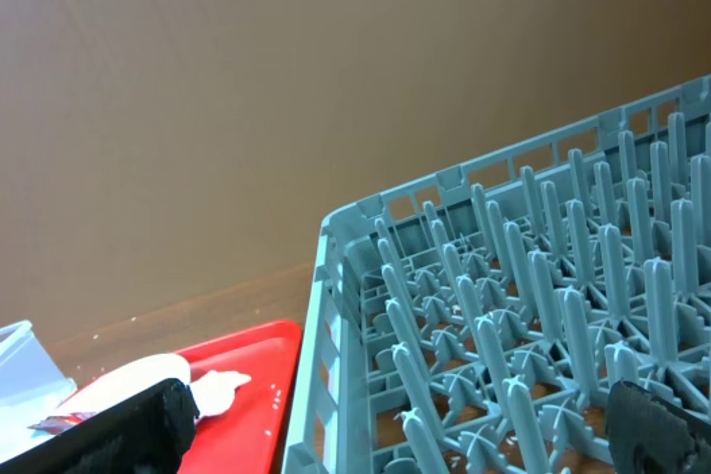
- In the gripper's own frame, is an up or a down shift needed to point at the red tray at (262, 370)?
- It's down.
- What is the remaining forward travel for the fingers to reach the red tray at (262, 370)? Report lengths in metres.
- 0.272 m along the approach axis.
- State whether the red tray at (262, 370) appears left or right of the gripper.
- Pretty sure it's left.
